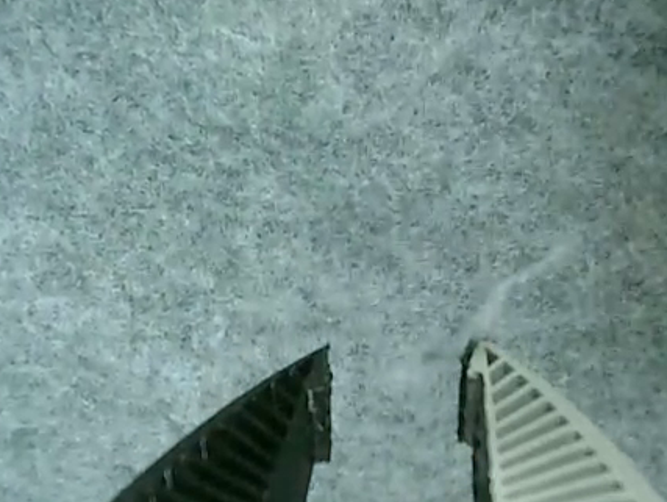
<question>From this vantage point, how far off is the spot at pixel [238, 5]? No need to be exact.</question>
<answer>0.16 metres.</answer>
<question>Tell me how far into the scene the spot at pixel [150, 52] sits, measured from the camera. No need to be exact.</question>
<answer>0.16 metres.</answer>
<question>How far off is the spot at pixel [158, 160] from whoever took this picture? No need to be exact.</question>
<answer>0.16 metres.</answer>
